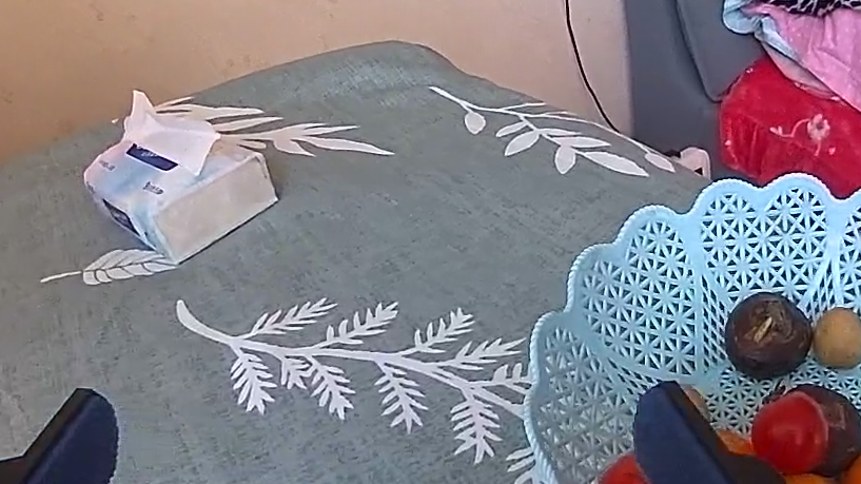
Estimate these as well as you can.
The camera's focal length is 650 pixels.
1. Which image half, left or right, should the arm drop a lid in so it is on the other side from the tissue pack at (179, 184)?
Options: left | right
right
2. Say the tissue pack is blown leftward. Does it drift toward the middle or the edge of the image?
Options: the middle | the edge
the edge
